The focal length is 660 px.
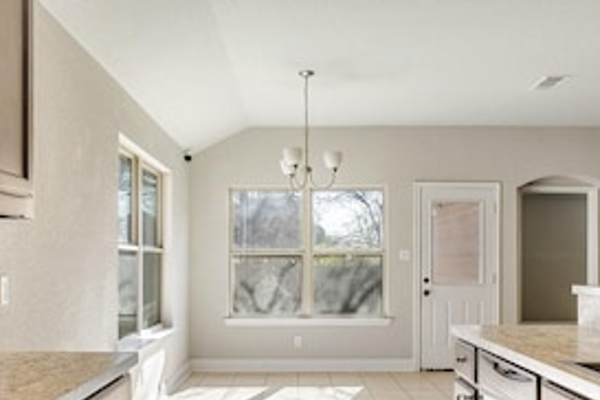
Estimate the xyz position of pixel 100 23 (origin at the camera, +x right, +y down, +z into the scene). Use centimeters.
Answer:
(-99, -86, 340)

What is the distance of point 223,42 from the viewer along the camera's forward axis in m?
4.61

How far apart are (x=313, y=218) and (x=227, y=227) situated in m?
0.93

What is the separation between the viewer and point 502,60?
4928 millimetres

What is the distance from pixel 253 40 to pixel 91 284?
1954mm

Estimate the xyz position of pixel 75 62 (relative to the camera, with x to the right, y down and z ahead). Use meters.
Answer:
(-1.14, -0.69, 3.48)

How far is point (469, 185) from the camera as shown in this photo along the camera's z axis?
23.3ft

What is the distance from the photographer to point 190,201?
7099 mm

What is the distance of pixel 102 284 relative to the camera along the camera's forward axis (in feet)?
12.8

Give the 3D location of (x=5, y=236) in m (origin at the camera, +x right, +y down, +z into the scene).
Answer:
(-1.15, 0.15, 2.62)

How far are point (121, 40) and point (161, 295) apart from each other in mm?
2993

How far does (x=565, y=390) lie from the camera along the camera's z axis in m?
1.74

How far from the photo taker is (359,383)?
6.22m

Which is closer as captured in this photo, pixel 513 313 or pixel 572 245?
pixel 513 313

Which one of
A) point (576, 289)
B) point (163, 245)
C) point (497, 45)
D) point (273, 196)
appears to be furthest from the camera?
point (273, 196)

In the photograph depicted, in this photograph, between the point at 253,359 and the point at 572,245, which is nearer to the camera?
the point at 253,359

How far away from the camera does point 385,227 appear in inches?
280

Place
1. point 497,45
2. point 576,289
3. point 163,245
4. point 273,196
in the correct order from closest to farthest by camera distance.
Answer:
1. point 576,289
2. point 497,45
3. point 163,245
4. point 273,196

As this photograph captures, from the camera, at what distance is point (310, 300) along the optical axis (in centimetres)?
708

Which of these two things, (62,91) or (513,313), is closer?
(62,91)

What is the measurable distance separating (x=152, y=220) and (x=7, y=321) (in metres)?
3.41

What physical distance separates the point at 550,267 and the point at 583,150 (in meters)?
1.65

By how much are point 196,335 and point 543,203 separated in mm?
4589
